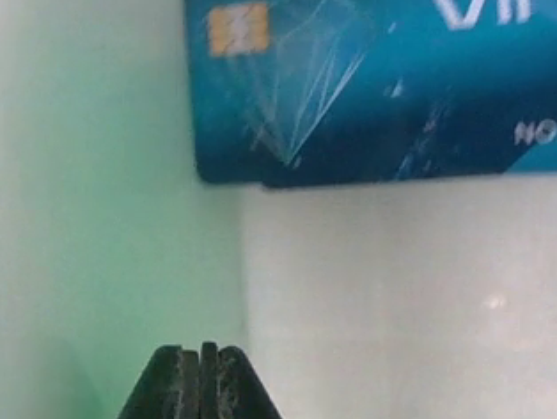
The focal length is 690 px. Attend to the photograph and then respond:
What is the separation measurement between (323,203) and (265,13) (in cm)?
4.0

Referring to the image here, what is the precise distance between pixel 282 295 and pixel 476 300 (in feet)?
0.123

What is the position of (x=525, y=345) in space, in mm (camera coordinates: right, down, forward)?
(45, 25, 137)

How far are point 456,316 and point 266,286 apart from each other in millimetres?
38

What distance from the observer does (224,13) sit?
0.138 metres

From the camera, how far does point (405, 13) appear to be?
13.2 cm

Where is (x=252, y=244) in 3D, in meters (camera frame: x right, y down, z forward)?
(-0.006, 0.007, 0.146)

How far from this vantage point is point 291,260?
14.7 centimetres

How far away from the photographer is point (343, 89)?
0.135 metres

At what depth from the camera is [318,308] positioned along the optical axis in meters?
0.147

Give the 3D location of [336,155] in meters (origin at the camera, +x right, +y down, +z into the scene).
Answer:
(0.011, -0.011, 0.137)

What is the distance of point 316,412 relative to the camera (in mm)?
151

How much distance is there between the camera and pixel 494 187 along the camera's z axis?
0.441 feet

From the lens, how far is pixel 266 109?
138 mm

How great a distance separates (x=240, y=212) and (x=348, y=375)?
40 millimetres

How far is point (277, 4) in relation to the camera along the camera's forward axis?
5.38 inches

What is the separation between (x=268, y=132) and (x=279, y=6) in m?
0.025
